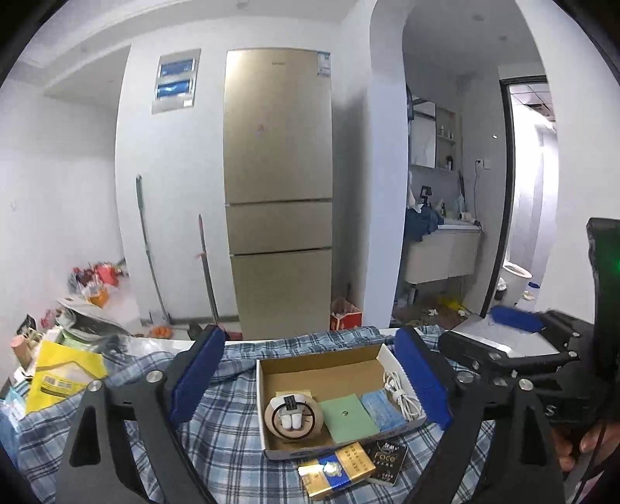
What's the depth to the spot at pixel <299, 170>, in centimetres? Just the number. 106.0
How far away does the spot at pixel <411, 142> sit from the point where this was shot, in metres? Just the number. 1.587
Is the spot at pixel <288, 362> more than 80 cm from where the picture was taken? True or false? false
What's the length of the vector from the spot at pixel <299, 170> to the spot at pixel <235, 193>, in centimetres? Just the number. 31.5
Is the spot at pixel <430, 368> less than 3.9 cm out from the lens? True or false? false
